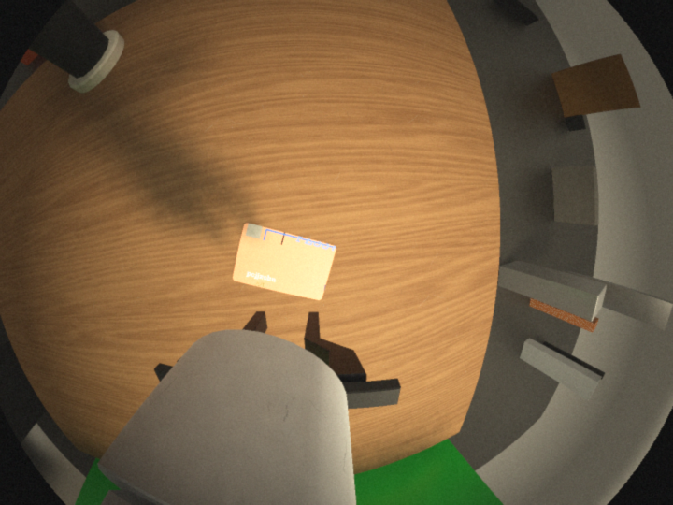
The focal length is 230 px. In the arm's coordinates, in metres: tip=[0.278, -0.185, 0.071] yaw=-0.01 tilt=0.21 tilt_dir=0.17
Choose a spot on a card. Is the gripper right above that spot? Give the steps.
Card: pixel (283, 262)
Spot straight below the gripper: (285, 283)
Gap right in the image ≈ 0.000 m
Gap up in the image ≈ 0.020 m
Image right, in the arm's axes = (cos(yaw), sin(yaw)) = (cos(-0.01), sin(-0.01)) = (1.000, -0.010)
Image up, in the arm's axes = (-sin(yaw), cos(yaw)) = (0.010, 1.000)
Move = gap right × image right + gap up × image up = 0.000 × (1.000, -0.010) + 0.020 × (0.010, 1.000) = (0.000, 0.020) m
Target = tip + move = (0.278, -0.185) + (0.000, 0.020) = (0.278, -0.165) m
Distance to move = √(0.000² + 0.020²) = 0.02000 m
Lined up (within 0.02 m)? 0.02000 ≥ 0.02, so no
